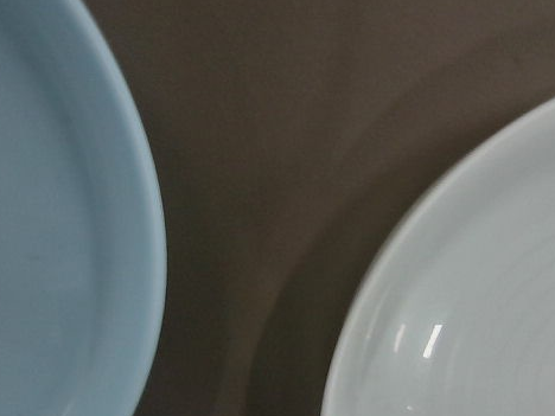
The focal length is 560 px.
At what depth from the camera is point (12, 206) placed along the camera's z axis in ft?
0.409

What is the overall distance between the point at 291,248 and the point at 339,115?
35 millimetres

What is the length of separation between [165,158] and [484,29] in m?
0.084

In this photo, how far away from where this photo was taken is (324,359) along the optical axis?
0.150 m

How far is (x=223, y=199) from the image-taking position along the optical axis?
0.136 meters

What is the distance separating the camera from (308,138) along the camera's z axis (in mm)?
137

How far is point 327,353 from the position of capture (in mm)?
149

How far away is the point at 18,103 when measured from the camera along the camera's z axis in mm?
120

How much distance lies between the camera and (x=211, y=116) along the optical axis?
0.433ft

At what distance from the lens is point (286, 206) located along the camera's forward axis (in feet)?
0.456

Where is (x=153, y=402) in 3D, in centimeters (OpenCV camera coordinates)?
(-3.2, 5.1, 14.4)

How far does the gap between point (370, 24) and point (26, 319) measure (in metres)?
0.105

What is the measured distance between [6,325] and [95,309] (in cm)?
2.1

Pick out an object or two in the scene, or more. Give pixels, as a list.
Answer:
- ringed plate [543,341]

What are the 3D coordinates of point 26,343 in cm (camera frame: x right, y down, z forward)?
(-5.8, 3.1, 13.0)
